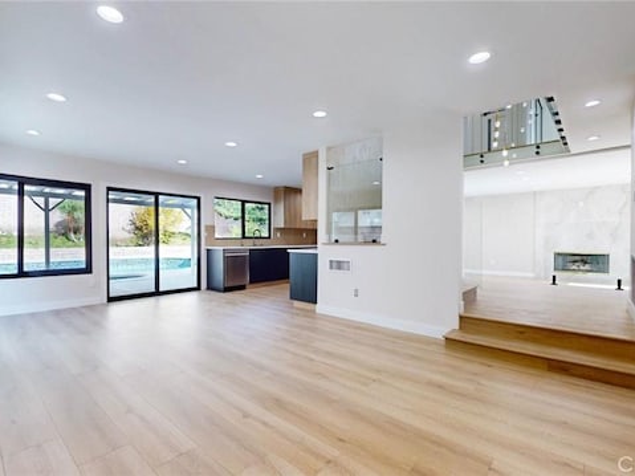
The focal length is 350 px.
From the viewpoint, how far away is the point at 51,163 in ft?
17.0

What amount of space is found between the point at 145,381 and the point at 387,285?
9.53 ft

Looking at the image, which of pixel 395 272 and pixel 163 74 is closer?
pixel 163 74

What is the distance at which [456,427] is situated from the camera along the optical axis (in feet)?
6.86

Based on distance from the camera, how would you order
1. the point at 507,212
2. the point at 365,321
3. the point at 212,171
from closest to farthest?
1. the point at 365,321
2. the point at 212,171
3. the point at 507,212

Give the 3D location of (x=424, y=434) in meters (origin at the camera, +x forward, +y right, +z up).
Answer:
(2.00, 0.60, -1.11)

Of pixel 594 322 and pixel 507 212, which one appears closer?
pixel 594 322

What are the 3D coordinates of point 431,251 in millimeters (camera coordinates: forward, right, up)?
(4082, 1298, -150)

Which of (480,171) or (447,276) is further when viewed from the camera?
(480,171)

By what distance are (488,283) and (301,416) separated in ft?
20.2

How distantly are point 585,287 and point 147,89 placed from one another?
317 inches

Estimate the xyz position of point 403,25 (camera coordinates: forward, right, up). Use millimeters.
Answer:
(2264, 545, 1360)

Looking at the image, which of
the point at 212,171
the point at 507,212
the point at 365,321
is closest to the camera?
the point at 365,321

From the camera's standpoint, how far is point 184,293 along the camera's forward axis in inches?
268

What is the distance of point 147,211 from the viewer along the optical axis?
21.4 feet

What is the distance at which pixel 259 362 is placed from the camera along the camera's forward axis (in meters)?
3.07

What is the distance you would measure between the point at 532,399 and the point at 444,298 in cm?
153

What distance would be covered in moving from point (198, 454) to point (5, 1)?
2.76 m

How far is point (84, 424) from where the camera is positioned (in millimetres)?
1972

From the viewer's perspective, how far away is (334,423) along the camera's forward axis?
6.83 ft

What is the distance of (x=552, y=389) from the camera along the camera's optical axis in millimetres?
2705

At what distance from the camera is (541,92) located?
3355mm

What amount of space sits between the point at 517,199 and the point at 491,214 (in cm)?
70
